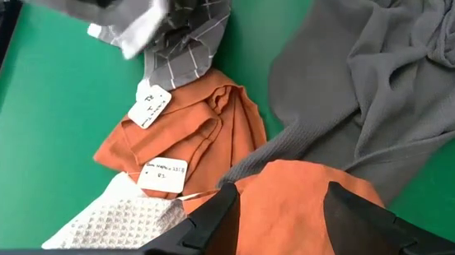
| the orange cloth near (207, 131) side-to-side offset from the gripper axis | Left by 6.5 cm |
| the white tag near (148, 107) left-right offset from the gripper axis | Left by 13.6 cm |
| the white tag near (148, 107) along-axis offset from the fingertips | 21.1 cm |
